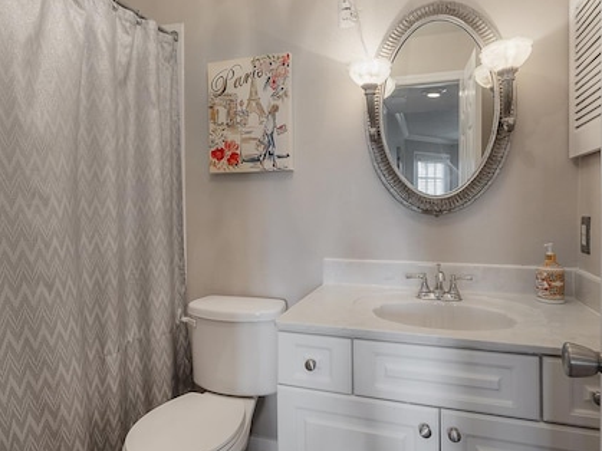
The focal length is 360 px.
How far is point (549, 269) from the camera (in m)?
1.237
